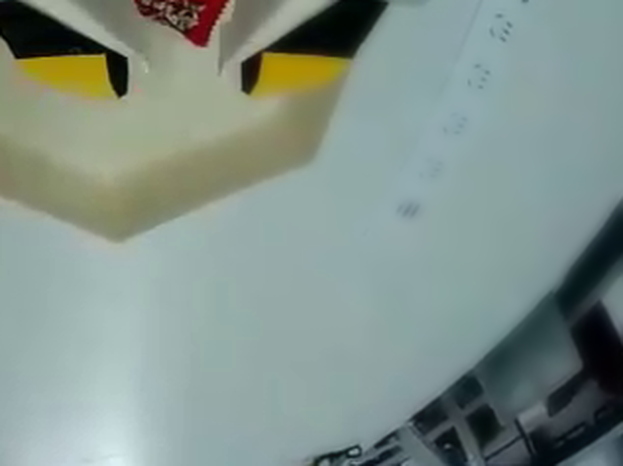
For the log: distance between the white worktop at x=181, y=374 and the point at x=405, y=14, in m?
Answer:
0.371 metres
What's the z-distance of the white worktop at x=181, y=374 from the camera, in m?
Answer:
0.388 metres
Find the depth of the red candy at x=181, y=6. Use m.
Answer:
0.145 metres
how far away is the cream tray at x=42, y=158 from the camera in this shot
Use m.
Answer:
0.166 metres
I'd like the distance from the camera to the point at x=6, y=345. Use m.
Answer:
0.251 metres
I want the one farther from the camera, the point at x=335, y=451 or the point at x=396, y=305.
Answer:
the point at x=335, y=451
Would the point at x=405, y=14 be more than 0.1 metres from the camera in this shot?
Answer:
yep
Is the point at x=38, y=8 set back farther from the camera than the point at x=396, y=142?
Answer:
nope
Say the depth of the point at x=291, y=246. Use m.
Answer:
0.313 metres
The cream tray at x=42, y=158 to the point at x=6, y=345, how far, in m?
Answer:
0.187 metres
